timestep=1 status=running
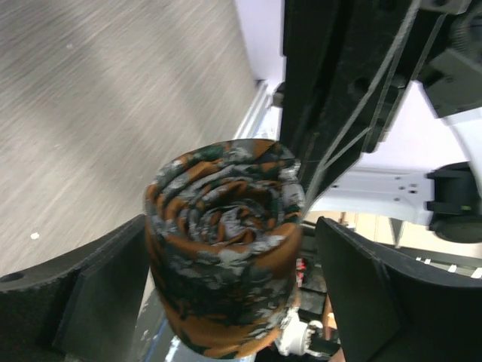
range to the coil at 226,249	3.7 inches.
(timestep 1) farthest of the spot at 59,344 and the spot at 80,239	The spot at 80,239.
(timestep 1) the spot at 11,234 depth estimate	9.3 inches.
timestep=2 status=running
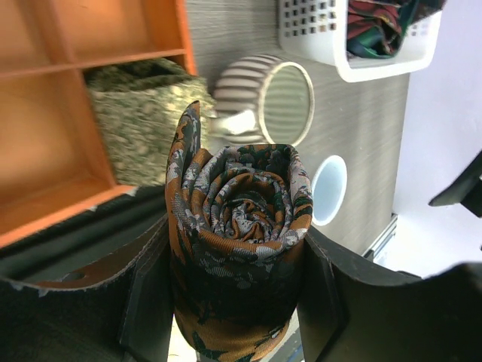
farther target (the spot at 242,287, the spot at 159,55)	The spot at 159,55.
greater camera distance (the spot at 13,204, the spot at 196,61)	The spot at 196,61.
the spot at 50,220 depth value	7.3 inches.
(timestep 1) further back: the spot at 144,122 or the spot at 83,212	The spot at 144,122.
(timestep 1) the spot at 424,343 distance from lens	2.4 inches.
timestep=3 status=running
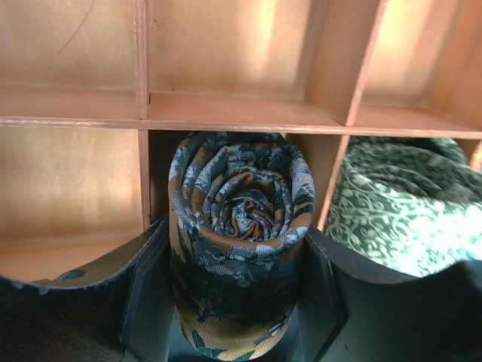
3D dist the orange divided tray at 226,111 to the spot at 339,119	2.0 inches.
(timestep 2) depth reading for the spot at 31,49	7.7 inches.
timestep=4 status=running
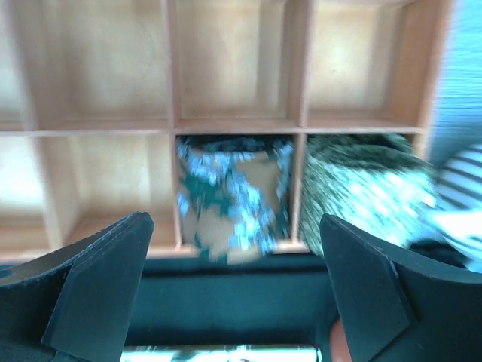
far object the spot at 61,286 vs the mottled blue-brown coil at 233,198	The mottled blue-brown coil at 233,198.
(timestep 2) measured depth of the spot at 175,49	9.2 inches.
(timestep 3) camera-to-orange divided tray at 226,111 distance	4.9 inches.
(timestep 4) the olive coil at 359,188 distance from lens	7.0 inches.
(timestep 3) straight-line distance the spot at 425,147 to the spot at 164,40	6.0 inches.
